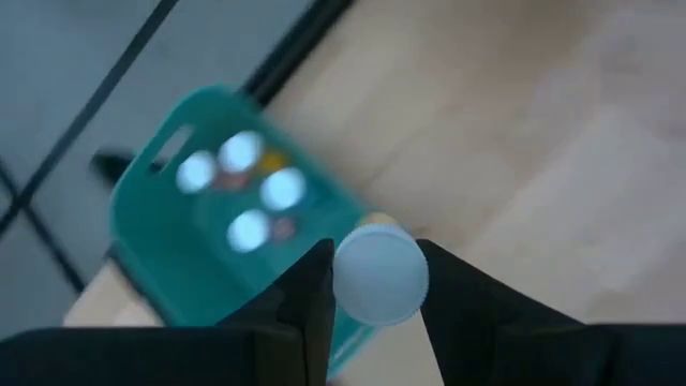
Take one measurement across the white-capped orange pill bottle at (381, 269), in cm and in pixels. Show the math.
Actual span ≈ 2.7 cm
Endpoints: (381, 223), (381, 325)
Apparent span = 325 - 223 = 102 px
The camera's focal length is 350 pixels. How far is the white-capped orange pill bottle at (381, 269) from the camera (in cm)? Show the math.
Distance from the camera = focal length · actual span / apparent span = 350 · 2.7 / 102 = 9.3 cm
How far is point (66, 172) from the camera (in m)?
1.500
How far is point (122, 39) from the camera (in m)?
1.462
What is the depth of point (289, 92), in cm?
30.9
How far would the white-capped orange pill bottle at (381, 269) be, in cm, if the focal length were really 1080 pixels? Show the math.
Distance from the camera = focal length · actual span / apparent span = 1080 · 2.7 / 102 = 28.6 cm
